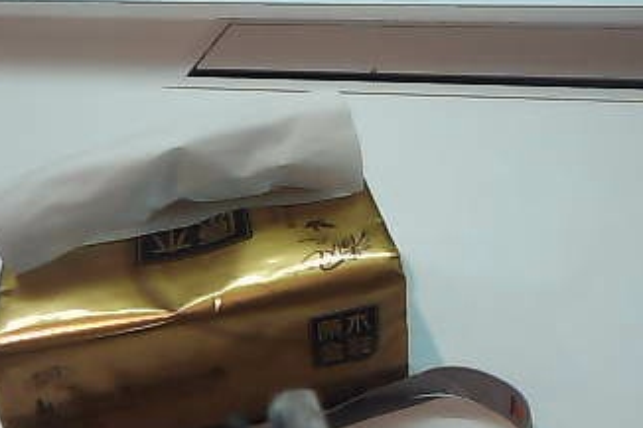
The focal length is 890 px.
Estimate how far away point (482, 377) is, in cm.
31.3
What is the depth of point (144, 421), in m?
0.294
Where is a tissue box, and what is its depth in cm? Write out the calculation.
Position in the image: (123, 348)
Edge pixels: (171, 232), (219, 427)
Apparent size = sqrt((219 - 171)**2 + (427 - 232)**2) = 201 px
Actual size ~ 6.7 cm
Distance from the camera = focal length * actual size / apparent size = 890 * 6.7 / 201 = 29.7 cm
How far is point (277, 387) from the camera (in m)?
0.300
